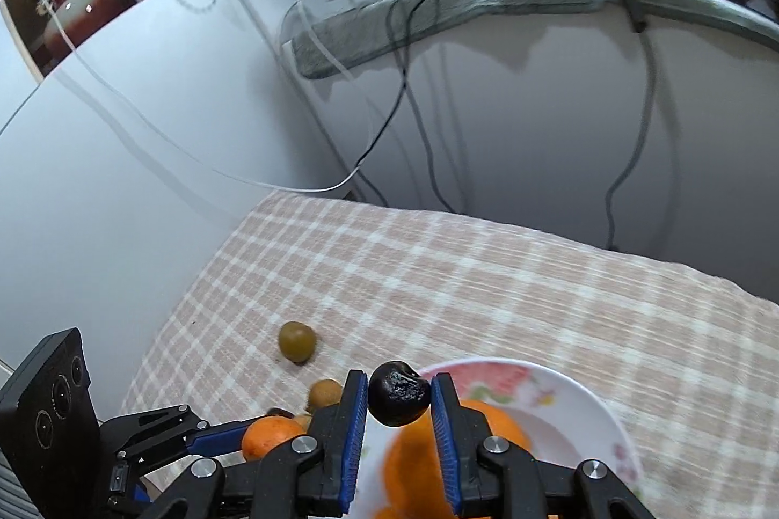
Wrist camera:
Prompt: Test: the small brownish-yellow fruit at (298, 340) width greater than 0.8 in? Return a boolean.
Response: true

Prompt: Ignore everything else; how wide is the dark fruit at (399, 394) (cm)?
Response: 2.4 cm

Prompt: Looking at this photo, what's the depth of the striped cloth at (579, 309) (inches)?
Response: 8.0 in

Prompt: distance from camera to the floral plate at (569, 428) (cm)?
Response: 14.7 cm

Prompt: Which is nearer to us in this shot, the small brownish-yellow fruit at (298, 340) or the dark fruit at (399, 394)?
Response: the dark fruit

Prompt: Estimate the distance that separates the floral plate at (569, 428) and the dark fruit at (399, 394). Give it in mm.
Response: 100 mm

